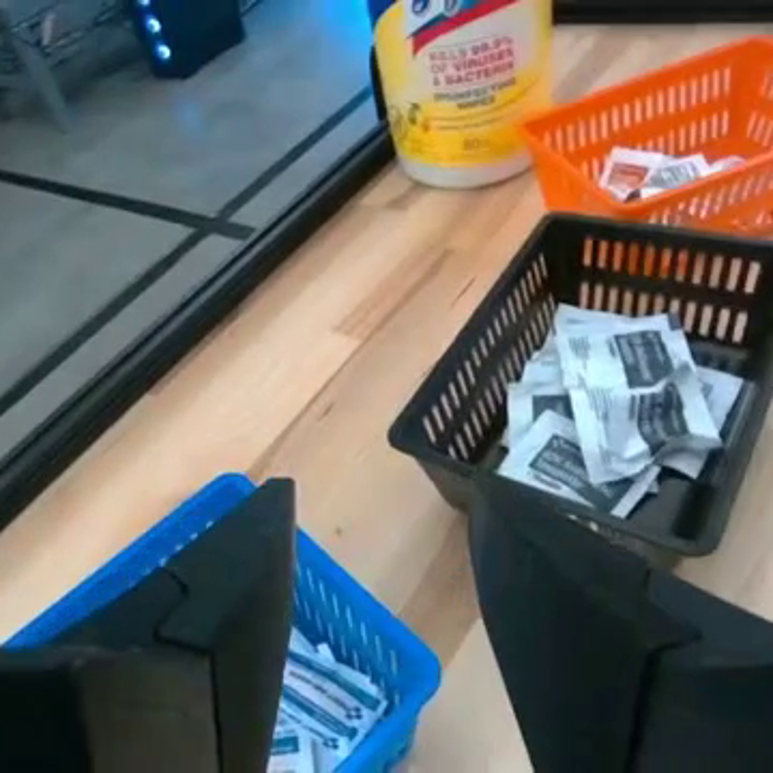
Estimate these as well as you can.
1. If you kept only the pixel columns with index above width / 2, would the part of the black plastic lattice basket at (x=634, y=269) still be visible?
Yes
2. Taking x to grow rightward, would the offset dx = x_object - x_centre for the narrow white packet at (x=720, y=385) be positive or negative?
Positive
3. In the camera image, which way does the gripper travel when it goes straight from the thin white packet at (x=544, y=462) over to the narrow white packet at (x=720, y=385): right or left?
Right
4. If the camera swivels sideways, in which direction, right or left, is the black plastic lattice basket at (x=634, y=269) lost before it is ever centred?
Left
